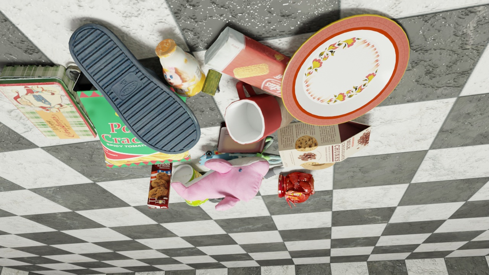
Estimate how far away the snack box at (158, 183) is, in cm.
93.4
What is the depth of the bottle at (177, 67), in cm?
59.7
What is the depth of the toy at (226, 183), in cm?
90.5
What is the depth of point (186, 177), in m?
0.98
